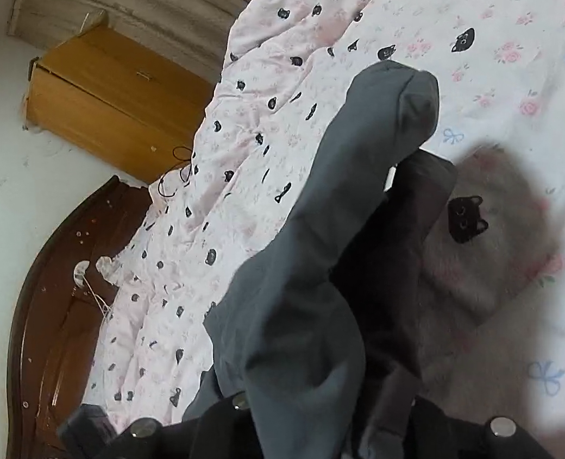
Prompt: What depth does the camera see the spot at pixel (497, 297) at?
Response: The spot at pixel (497, 297) sits about 12.6 centimeters away.

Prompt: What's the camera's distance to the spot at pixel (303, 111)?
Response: Roughly 54.7 centimeters from the viewpoint.

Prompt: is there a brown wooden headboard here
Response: yes

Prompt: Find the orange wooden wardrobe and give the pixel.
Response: (112, 101)

